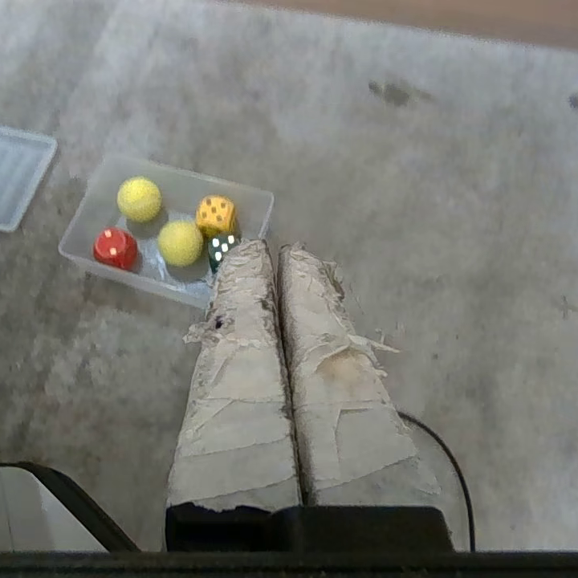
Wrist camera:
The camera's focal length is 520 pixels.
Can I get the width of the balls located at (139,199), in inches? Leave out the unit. 2.7
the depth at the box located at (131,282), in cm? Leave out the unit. 76.7
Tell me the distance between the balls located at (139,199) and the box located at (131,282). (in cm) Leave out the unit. 12.4
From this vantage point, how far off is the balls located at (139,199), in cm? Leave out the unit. 77.0
